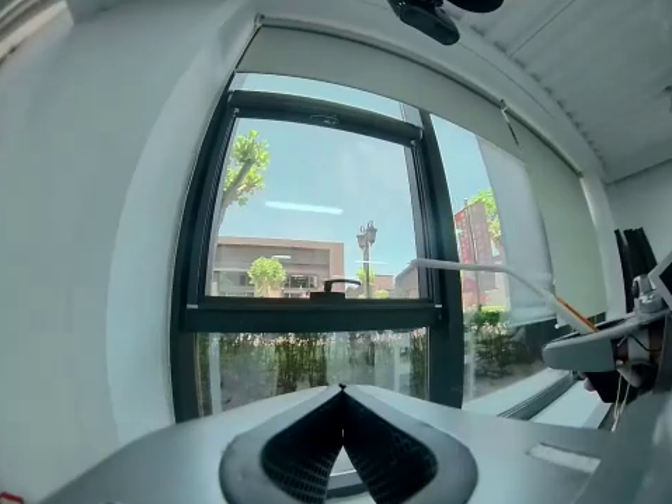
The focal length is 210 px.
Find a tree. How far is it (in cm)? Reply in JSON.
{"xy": [267, 274], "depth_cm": 66.4}
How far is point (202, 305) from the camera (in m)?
0.544
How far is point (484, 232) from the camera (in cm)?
91.3
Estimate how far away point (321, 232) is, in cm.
73.2
